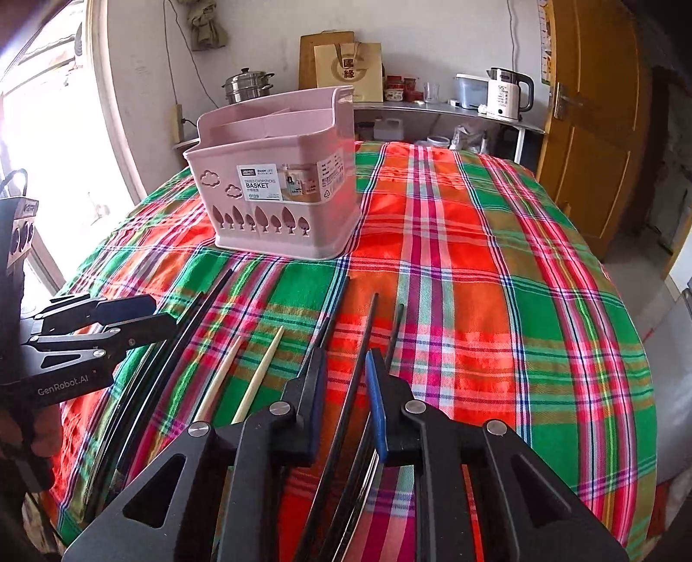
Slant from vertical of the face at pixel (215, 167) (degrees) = 4
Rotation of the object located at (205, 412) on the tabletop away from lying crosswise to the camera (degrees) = 76
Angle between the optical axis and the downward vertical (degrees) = 46
